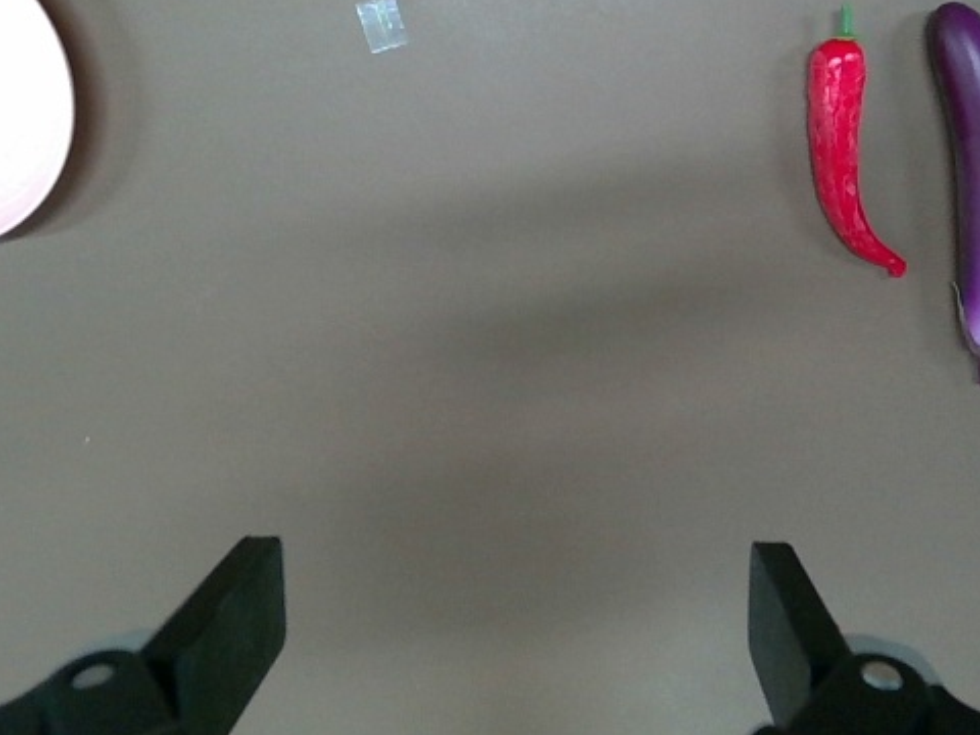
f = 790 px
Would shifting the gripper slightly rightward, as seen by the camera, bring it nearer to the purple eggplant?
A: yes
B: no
A
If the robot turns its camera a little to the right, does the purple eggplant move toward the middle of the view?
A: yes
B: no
A
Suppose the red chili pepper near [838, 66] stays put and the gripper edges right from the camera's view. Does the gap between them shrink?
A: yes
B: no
A
